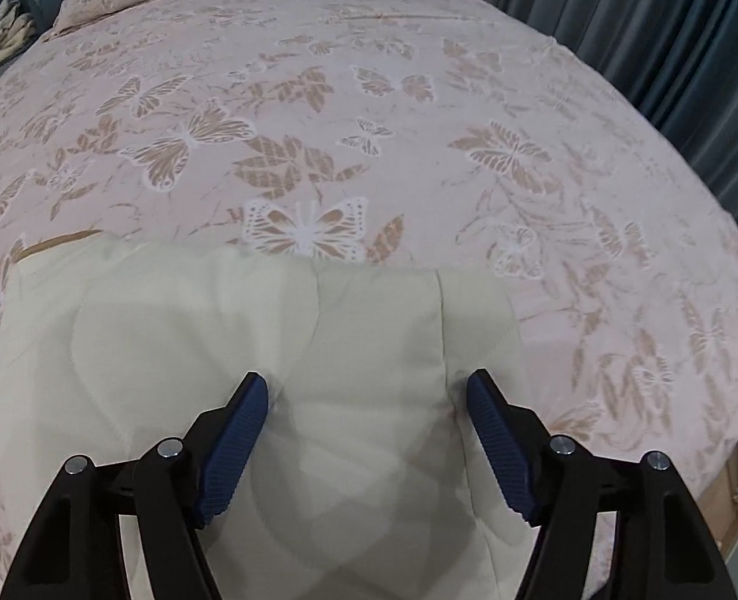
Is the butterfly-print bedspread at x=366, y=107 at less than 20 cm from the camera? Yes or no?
no
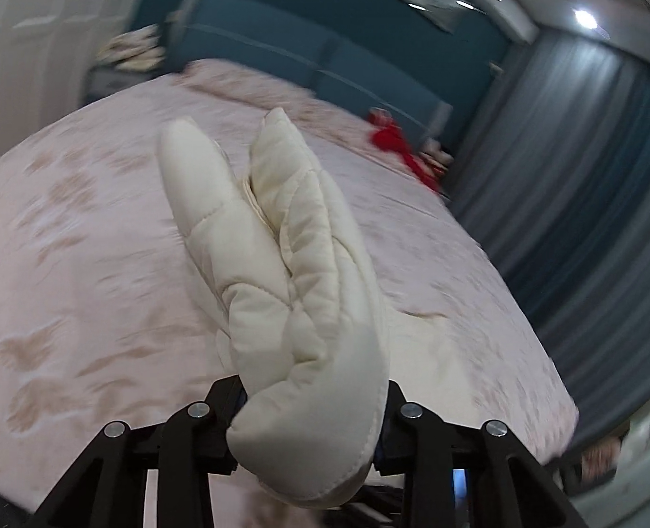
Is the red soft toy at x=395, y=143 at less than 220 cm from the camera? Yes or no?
yes
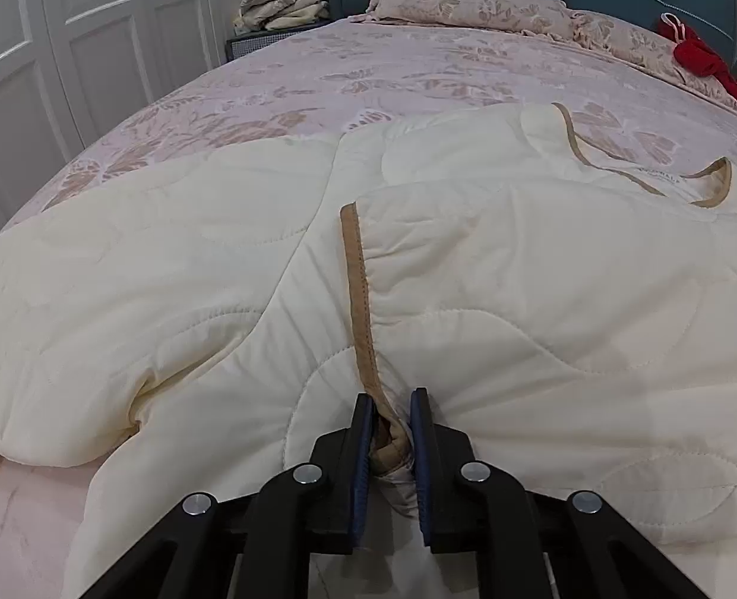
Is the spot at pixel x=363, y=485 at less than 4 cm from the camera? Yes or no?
no
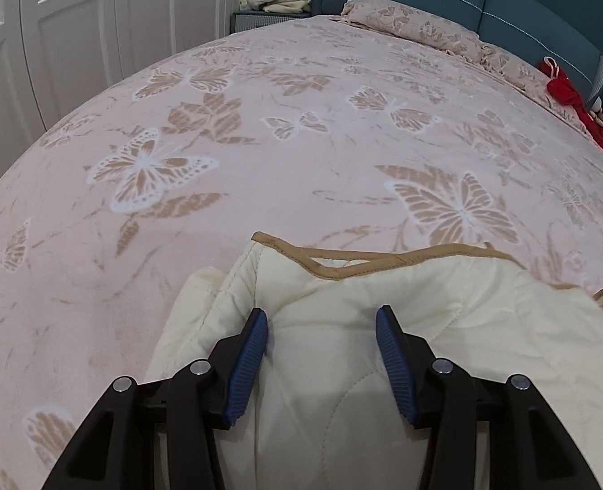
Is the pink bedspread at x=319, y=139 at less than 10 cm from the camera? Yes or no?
no
